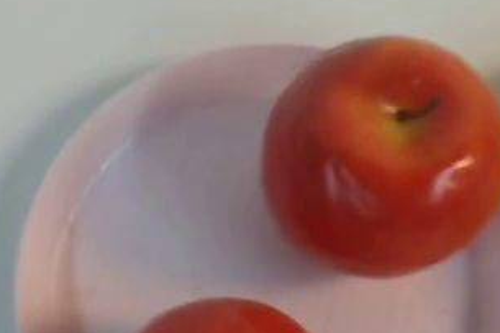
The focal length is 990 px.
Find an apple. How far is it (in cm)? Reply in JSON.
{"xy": [384, 140], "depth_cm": 30.5}
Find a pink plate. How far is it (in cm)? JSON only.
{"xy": [154, 174], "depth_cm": 38.2}
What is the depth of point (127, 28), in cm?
39.9
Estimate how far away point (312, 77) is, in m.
0.319
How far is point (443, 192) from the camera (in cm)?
30.2
